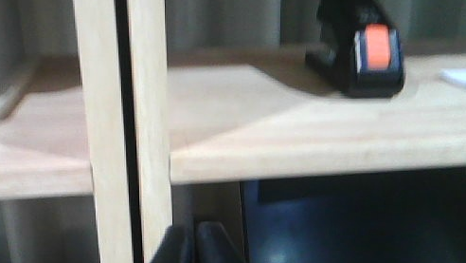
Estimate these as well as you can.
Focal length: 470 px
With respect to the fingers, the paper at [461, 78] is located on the right.
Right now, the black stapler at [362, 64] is 27.5 cm from the gripper tips.
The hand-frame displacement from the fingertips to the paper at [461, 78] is 23.0 cm to the right, 2.5 cm down and 27.6 cm forward.
